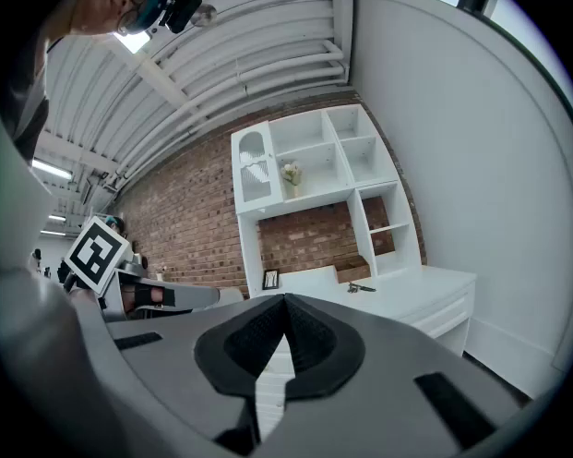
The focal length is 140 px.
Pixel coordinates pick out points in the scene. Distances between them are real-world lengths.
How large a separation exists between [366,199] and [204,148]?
5.954 feet

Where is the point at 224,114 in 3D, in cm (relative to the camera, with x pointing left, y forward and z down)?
(69.4, 121.5, -129.1)

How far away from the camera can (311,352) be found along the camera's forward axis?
69 millimetres

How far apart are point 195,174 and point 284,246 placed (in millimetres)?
1296

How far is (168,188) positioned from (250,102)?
4.733 ft

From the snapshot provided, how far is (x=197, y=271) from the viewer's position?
3.982 feet

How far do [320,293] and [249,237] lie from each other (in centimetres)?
54.9

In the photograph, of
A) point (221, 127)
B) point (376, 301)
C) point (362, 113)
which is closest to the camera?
point (376, 301)

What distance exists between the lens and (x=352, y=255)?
3.167 ft

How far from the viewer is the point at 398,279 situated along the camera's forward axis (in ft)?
1.791

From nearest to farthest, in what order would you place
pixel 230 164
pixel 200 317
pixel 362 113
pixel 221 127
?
1. pixel 200 317
2. pixel 362 113
3. pixel 230 164
4. pixel 221 127

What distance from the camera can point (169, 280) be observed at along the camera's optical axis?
1290 mm

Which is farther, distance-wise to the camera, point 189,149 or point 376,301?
point 189,149

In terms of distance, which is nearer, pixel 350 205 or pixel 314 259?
pixel 350 205

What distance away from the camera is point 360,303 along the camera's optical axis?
0.456m

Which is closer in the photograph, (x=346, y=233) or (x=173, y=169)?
(x=346, y=233)

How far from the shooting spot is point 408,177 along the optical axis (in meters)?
0.899

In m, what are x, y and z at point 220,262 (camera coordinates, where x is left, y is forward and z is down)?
(0.600, 1.173, 0.307)

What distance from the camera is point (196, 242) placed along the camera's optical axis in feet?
4.090

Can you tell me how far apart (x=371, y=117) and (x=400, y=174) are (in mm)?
668

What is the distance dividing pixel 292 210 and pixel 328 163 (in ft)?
1.500

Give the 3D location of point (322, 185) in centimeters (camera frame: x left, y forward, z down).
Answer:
(-26.6, 98.3, -32.3)

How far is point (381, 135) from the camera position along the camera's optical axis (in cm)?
101.0
